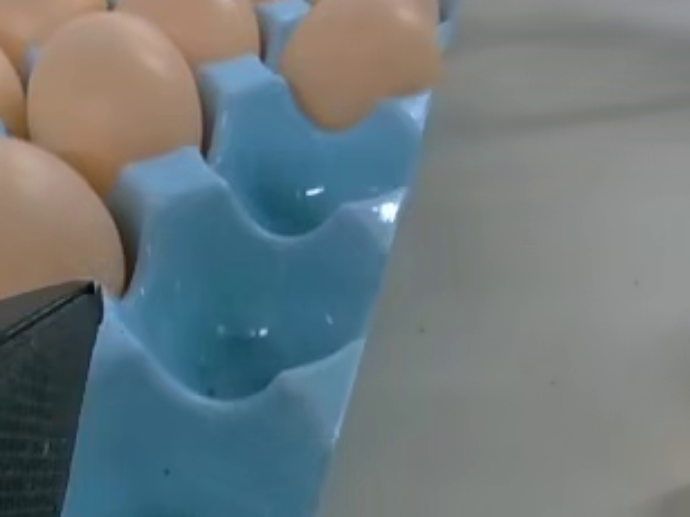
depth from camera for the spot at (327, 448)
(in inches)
Around 5.6 inches.

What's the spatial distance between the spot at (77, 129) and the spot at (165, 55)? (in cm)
Approximately 2.8 centimetres.

